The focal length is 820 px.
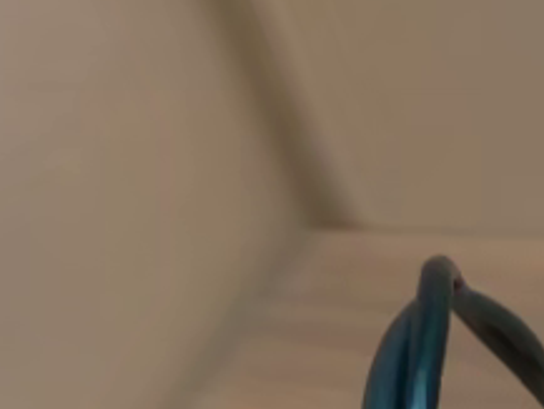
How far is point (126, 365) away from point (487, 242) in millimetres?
333

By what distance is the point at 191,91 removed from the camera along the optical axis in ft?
2.453

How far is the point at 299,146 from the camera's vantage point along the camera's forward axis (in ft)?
2.664

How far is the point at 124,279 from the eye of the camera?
27.05 inches

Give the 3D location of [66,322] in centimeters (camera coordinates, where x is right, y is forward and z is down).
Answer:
(-15.2, 64.4, 9.0)

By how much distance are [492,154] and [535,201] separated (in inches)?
2.25

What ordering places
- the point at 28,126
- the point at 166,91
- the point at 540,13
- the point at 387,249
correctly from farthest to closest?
1. the point at 387,249
2. the point at 166,91
3. the point at 28,126
4. the point at 540,13

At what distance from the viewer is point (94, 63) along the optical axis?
667mm

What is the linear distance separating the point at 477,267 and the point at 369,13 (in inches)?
9.33

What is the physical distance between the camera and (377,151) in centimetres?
76.0

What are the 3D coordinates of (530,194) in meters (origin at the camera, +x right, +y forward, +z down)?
(0.225, 0.689, -0.009)

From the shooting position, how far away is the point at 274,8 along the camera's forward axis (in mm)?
721

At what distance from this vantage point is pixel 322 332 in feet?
2.379

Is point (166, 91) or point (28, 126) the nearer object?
point (28, 126)

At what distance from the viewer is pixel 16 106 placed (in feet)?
2.019

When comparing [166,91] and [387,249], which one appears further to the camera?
[387,249]

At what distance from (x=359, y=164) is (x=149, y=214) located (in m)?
0.205

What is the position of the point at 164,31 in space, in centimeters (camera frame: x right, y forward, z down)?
(-8.7, 72.1, -14.4)

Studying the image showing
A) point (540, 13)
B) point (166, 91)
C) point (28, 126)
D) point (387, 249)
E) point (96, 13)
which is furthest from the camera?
point (387, 249)

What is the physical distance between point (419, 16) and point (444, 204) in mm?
189

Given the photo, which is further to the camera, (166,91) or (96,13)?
(166,91)

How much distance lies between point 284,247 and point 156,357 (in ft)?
0.638

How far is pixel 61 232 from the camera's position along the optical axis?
2.103 feet
